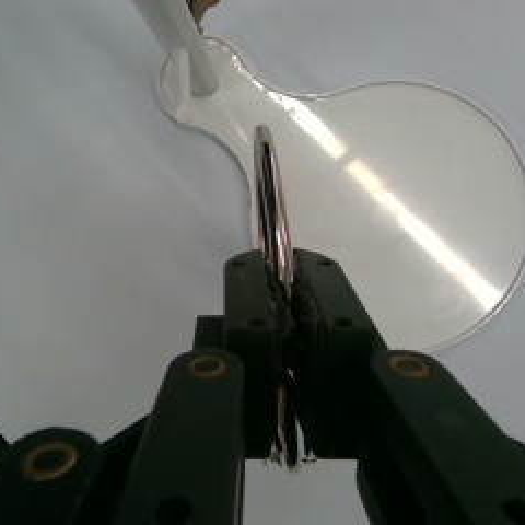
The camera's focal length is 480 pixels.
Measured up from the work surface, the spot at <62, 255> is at 0.0 centimetres.
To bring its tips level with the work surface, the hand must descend 19.9 centimetres.
